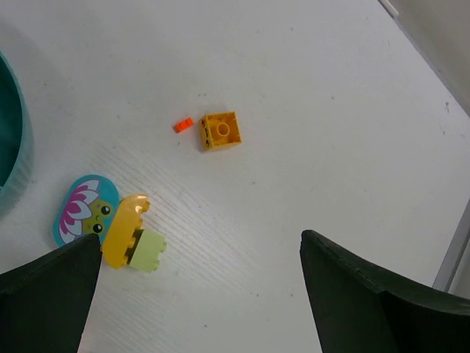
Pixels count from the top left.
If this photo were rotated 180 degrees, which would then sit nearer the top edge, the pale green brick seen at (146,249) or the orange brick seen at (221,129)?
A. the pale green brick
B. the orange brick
A
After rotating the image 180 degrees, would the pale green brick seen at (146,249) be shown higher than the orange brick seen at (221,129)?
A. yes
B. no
A
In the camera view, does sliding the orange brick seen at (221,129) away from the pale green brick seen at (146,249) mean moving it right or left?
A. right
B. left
A
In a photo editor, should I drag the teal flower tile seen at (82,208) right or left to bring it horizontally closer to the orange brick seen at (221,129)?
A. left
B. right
B
